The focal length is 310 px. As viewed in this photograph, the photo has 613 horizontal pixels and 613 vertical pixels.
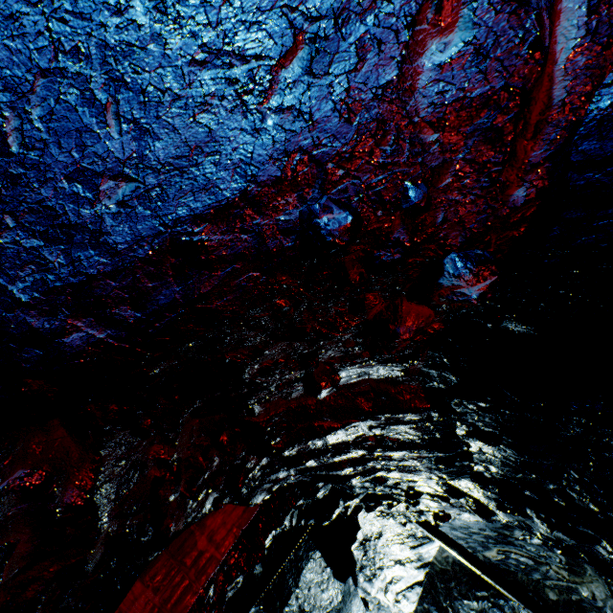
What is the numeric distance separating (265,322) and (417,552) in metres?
8.25

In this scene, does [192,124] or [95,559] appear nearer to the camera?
[192,124]

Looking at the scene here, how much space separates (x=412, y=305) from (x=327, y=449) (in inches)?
85.5

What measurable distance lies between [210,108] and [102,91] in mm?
368

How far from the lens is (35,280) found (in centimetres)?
116

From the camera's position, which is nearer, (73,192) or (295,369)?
(73,192)

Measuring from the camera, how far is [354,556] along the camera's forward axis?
7.28 metres

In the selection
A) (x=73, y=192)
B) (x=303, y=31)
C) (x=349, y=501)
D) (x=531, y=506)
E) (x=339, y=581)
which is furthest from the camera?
(x=339, y=581)

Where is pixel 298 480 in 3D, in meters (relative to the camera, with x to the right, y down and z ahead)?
(-0.10, 2.11, 3.72)

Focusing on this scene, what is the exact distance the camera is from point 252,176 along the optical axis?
1.03 metres

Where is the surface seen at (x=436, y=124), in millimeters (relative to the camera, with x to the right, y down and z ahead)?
(423, -591, 999)

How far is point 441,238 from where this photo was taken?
1.17 m

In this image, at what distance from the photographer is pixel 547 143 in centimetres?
105

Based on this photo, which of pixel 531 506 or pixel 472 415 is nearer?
pixel 472 415

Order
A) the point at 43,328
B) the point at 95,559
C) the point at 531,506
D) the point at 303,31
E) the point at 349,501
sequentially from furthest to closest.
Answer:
the point at 349,501, the point at 531,506, the point at 95,559, the point at 43,328, the point at 303,31

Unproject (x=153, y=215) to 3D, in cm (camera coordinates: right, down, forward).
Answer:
(-54, -32, 109)

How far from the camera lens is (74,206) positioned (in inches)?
43.7

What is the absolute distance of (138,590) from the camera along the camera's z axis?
9.95 feet

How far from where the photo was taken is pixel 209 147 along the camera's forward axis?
103cm

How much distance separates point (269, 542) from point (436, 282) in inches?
442

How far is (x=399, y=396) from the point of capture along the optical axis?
2576mm

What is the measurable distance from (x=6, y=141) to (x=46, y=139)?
5.9 inches

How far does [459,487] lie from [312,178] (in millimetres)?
4067
